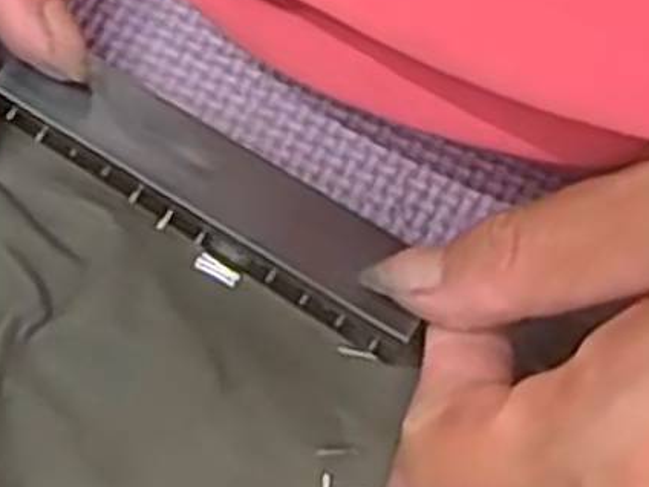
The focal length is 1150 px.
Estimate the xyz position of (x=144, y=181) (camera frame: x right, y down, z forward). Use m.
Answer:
(-0.036, -0.012, 0.226)

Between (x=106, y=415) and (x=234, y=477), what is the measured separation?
2.7cm

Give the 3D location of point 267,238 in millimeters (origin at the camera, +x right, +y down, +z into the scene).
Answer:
(-11, -1, 223)

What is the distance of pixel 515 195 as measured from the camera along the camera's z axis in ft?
0.807

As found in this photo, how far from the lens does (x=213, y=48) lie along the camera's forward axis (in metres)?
0.252

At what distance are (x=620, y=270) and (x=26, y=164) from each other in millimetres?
120

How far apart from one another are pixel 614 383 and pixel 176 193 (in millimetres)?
95

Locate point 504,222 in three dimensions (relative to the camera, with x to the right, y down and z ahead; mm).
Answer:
(30, -4, 200)

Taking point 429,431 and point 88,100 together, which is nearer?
point 429,431

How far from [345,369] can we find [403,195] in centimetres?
4.1

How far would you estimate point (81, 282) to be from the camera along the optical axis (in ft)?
0.743

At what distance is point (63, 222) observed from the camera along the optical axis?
230 mm

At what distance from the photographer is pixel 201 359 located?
225 mm

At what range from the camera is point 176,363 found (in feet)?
0.735

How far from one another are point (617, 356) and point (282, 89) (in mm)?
107

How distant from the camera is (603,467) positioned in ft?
0.549

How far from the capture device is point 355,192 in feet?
0.803

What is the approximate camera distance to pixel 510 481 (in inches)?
7.07

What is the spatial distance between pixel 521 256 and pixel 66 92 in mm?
95
